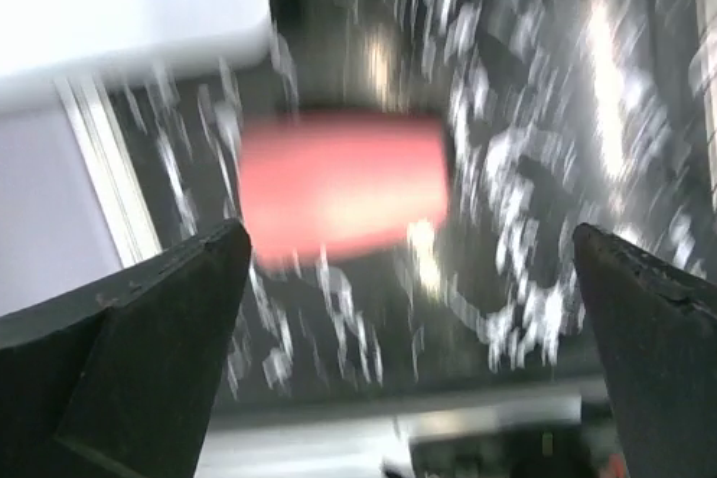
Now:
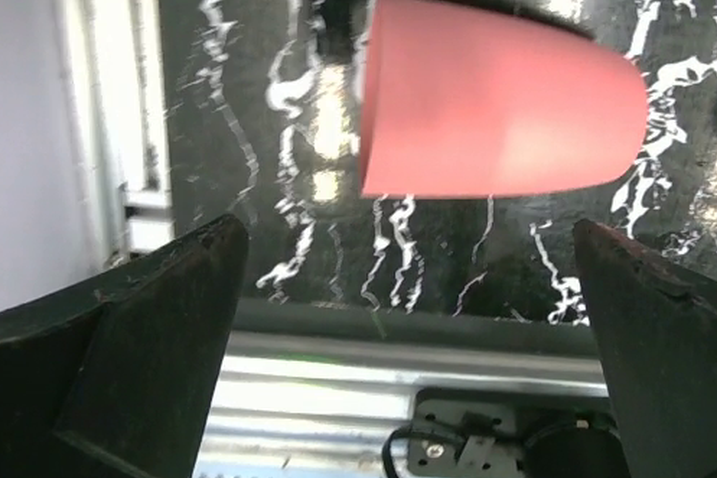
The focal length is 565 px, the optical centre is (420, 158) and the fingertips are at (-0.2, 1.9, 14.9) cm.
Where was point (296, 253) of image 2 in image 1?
[282, 344]
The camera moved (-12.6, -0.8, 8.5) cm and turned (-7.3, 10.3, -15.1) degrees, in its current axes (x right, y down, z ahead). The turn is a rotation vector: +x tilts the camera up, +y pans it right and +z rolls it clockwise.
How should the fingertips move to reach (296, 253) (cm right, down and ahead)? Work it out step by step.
In image 1: (282, 344)
Lens distortion: small
Without the rotation = (282, 344) rotated by (7.3, -10.3, 15.1) degrees = (138, 221)
Parallax in x = 138 − 296 = -158 px
Pixels from centre = 138 − 420 = -282 px
Depth = (focal length × move right − pixels from centre × move ahead) ÷ parallax = (565 × (-12.6) − (-282) × 8.5) ÷ (-158) = (-7119 − (-2397)) ÷ (-158) = -4722 ÷ (-158) = 29.9 cm
Right of the camera = (x − centre x) × depth ÷ focal length = (296 − 420) × 29.9 ÷ 565 = -6.6 cm
Down from the camera = (y − centre y) × depth ÷ focal length = (253 − 158) × 29.9 ÷ 565 = 5.0 cm
From the fingertips = (right, down, depth) − fingertips = (-6.6, 5.0, 29.9) − (-0.2, 1.9, 14.9) = (-6.4, 3.1, 15.0) cm
Between the fingers? no
